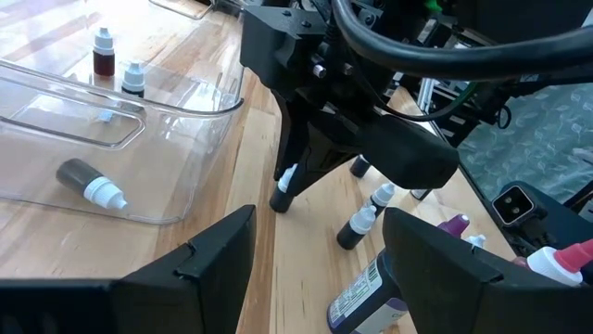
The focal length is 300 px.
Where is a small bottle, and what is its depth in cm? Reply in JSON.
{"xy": [79, 176], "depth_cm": 19.4}
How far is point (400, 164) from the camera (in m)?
0.153
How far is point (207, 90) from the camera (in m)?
0.371
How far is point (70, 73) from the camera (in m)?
0.297
